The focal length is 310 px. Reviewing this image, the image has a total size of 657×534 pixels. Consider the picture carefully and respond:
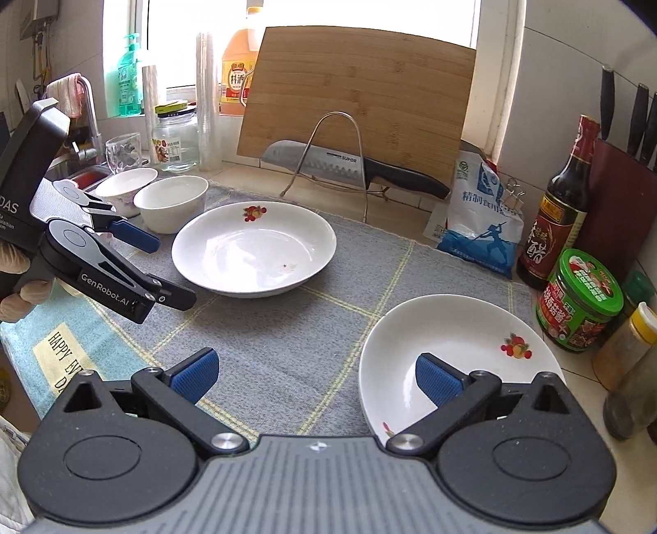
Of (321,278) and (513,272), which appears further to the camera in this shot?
(513,272)

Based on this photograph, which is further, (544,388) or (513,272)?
(513,272)

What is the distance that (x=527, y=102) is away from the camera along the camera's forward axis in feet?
1.027

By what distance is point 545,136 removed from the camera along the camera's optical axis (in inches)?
12.88

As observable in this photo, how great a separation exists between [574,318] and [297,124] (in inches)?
18.56

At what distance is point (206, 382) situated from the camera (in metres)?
0.112

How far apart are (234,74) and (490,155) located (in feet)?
1.735

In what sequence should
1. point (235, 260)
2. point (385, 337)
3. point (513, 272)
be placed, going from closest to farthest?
1. point (385, 337)
2. point (235, 260)
3. point (513, 272)

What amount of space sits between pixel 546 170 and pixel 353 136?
31.1 cm

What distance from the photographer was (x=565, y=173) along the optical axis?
0.887 feet

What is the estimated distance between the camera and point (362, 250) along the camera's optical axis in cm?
38.2

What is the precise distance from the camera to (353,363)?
0.250 meters

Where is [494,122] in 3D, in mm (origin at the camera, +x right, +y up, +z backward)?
(318, 289, -433)

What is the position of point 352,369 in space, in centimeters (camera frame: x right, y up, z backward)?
(2.7, -7.2, -24.5)

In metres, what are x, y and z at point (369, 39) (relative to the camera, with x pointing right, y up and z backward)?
(0.077, 0.375, -0.357)

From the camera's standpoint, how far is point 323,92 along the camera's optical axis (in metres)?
0.410

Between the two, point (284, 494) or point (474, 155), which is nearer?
point (284, 494)

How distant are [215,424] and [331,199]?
1.515ft

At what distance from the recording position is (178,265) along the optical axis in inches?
11.18

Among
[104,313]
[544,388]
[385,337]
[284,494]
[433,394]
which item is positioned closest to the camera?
[284,494]

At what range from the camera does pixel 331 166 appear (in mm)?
439

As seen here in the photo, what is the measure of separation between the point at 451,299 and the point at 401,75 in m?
0.336

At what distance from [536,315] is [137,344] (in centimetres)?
44.2
